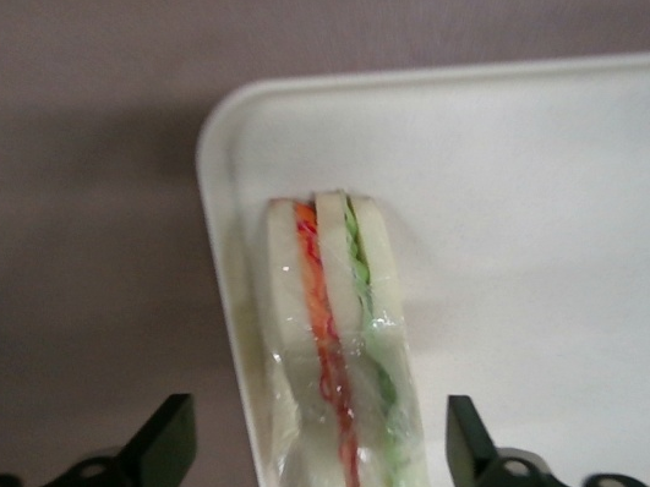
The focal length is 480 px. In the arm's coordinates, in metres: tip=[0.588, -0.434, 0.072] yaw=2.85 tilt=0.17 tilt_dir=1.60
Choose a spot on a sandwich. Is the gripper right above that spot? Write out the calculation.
Sandwich: at (332, 357)
Where the gripper would land: (324, 400)
Gap right in the picture ≈ 0.003 m
Gap up in the picture ≈ 0.011 m
Picture right, in the arm's axes = (cos(yaw), sin(yaw)) = (cos(2.85), sin(2.85)) = (-0.958, 0.287)
Picture up, in the arm's axes = (-sin(yaw), cos(yaw)) = (-0.287, -0.958)
Move = gap right × picture right + gap up × picture up = 0.003 × (-0.958, 0.287) + 0.011 × (-0.287, -0.958) = (-0.006, -0.010) m
Goal = tip + move = (0.588, -0.434) + (-0.006, -0.010) = (0.582, -0.444) m
Length of the move = √((-0.006)² + (-0.010)²) = 0.012 m
Lined up (within 0.02 m)? 0.012 < 0.02, so yes
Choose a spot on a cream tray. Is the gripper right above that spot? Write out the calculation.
Cream tray: at (551, 258)
Where the gripper would land: (324, 400)
Gap right in the picture ≈ 0.109 m
Gap up in the picture ≈ 0.026 m
Picture right, in the arm's axes = (cos(yaw), sin(yaw)) = (cos(2.85), sin(2.85)) = (-0.958, 0.287)
Picture up, in the arm's axes = (-sin(yaw), cos(yaw)) = (-0.287, -0.958)
Move = gap right × picture right + gap up × picture up = 0.109 × (-0.958, 0.287) + 0.026 × (-0.287, -0.958) = (-0.112, 0.006) m
Goal = tip + move = (0.588, -0.434) + (-0.112, 0.006) = (0.476, -0.428) m
Length of the move = √((-0.112)² + 0.006²) = 0.112 m
Lined up (within 0.02 m)? 0.112 ≥ 0.02, so no
